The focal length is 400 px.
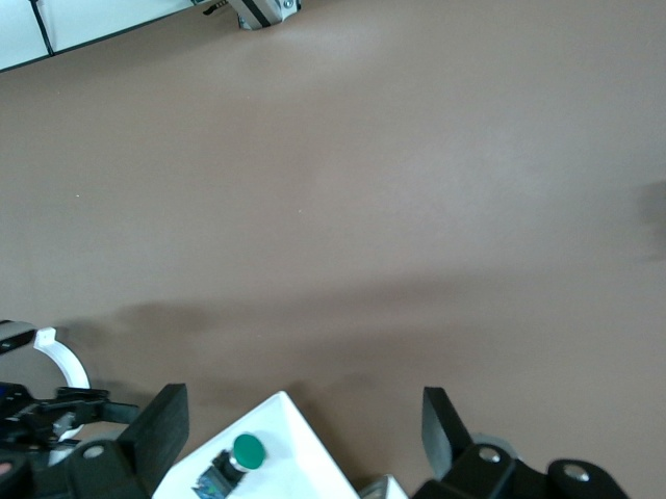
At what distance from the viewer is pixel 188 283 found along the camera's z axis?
0.529 meters

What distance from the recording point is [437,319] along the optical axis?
18.20 inches

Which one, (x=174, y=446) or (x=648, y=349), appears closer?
(x=174, y=446)

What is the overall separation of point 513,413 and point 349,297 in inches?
8.88

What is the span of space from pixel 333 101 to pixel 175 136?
214 mm

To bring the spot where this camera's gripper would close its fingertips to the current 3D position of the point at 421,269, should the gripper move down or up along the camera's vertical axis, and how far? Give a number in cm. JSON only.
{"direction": "up", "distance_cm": 3.8}

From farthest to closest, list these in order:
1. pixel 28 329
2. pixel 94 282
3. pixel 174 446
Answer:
pixel 94 282
pixel 28 329
pixel 174 446

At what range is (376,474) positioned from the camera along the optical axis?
0.487 m

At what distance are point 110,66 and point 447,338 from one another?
56.1 cm

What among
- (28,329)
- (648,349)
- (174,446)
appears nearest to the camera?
(174,446)

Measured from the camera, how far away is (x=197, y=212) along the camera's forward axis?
0.521 meters

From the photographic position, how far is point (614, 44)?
1.346 ft

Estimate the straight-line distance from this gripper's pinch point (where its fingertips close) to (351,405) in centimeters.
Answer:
35.2

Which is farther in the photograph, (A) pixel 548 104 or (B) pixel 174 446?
(A) pixel 548 104

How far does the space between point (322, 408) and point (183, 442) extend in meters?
0.373

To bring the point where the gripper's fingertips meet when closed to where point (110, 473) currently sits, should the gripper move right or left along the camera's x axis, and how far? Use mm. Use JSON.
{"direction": "left", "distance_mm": 45}

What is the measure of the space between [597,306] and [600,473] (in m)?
0.394

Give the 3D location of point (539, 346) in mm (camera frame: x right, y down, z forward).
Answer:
(224, 105, 440)

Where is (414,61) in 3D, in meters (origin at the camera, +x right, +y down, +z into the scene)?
(0.089, -0.215, 0.454)

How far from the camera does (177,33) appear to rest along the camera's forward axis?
1.688 ft

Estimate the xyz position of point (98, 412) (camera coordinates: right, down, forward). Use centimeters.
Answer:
(-27.5, 18.7, 46.3)

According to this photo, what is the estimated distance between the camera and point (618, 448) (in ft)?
1.402

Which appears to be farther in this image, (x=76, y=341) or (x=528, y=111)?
(x=76, y=341)

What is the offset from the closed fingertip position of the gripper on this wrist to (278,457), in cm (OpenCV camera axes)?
(-5.0, 16.1, 26.3)

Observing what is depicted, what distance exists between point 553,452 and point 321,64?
0.516 m

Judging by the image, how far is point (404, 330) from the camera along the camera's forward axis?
1.546ft

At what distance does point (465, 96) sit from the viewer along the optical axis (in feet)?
1.456
